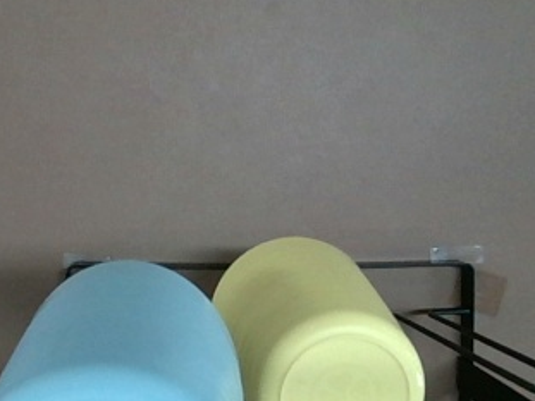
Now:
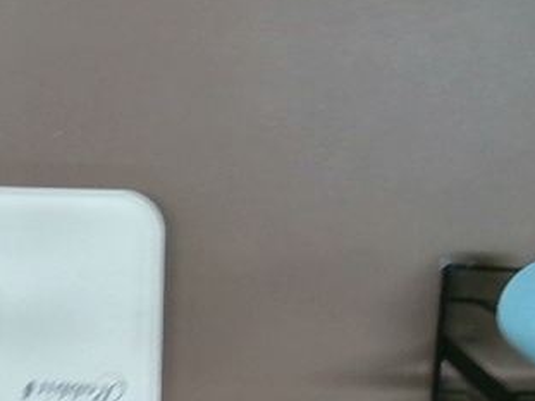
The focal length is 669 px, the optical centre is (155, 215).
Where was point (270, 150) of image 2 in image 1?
out of view
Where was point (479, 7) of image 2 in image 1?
out of view
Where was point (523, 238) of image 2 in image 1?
[165, 221]
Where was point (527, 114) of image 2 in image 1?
[151, 48]
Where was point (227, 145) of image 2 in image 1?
out of view
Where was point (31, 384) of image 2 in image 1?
out of view
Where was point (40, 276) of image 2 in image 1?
out of view
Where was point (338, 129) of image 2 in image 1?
out of view
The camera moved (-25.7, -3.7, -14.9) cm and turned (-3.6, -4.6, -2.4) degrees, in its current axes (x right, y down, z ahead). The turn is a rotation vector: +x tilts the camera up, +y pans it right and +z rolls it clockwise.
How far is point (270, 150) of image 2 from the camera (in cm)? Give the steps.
In image 1: out of view, so can't triangulate
Depth by eye ≈ 52.8 cm
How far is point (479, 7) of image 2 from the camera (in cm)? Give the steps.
In image 1: out of view, so can't triangulate
Depth by eye ≈ 50.4 cm
